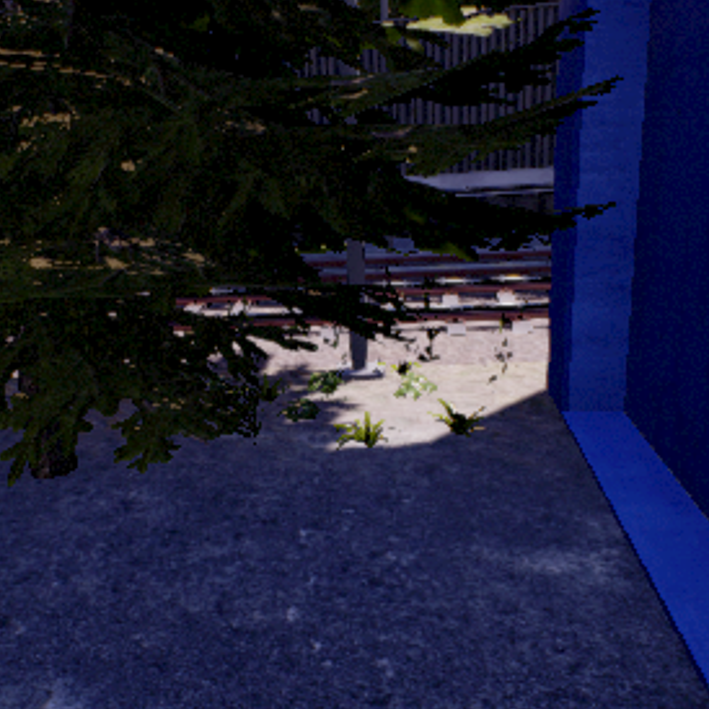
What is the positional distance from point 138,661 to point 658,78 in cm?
534

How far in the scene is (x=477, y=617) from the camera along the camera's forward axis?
4221 mm

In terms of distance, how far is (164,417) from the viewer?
5031 millimetres

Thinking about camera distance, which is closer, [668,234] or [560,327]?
[668,234]

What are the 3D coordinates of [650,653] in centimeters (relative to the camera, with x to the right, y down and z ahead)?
(135, 140, 390)

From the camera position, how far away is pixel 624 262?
278 inches

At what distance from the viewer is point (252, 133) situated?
4.63m

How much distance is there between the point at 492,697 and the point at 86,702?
1818mm

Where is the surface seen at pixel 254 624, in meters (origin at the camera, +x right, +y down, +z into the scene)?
(-0.53, 1.42, 4.17)

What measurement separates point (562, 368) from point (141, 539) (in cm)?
396

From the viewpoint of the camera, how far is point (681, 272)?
5782 mm

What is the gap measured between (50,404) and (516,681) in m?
3.21

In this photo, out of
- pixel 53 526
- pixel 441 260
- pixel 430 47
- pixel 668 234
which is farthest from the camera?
pixel 441 260

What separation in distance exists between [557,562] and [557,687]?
119 centimetres

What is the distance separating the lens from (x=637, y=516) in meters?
5.27

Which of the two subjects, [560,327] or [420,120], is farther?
[420,120]

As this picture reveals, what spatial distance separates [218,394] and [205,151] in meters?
2.28

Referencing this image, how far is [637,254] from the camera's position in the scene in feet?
22.7

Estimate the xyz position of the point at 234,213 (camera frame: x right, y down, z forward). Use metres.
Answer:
(-0.58, -0.64, 3.92)

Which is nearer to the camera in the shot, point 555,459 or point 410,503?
point 410,503

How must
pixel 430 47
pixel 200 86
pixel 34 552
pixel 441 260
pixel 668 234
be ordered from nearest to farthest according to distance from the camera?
pixel 200 86 < pixel 34 552 < pixel 668 234 < pixel 430 47 < pixel 441 260

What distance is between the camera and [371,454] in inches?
261

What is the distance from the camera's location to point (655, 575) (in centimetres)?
453
